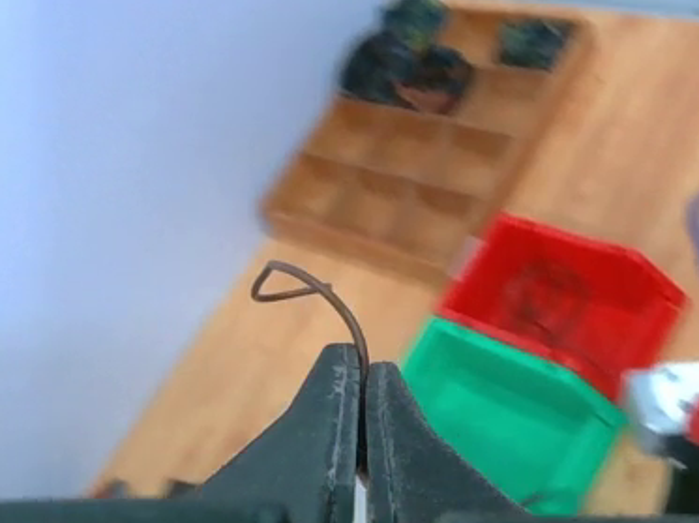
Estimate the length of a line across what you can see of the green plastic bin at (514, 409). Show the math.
Real size ≈ 18.5 cm
Edge pixels: (405, 360), (600, 468)
Size in pixels = sqrt((600 - 405)^2 + (468 - 360)^2) = 223 px
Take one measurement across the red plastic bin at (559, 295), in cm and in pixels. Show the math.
Real size ≈ 17.9 cm
Edge pixels: (476, 253), (662, 343)
Size in pixels = sqrt((662 - 476)^2 + (343 - 253)^2) = 207 px
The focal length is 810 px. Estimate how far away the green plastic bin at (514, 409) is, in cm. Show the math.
Depth = focal length * real size / size in pixels = 810 * 18.5 / 223 = 67.2 cm
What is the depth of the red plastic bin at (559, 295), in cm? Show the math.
Depth = focal length * real size / size in pixels = 810 * 17.9 / 207 = 70.0 cm
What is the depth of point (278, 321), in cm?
89.7
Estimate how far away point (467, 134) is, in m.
0.893
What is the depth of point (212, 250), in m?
0.919
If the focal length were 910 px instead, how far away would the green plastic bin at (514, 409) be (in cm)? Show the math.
Depth = focal length * real size / size in pixels = 910 * 18.5 / 223 = 75.5 cm
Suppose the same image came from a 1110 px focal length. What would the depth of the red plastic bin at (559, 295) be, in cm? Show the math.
Depth = focal length * real size / size in pixels = 1110 * 17.9 / 207 = 96.0 cm
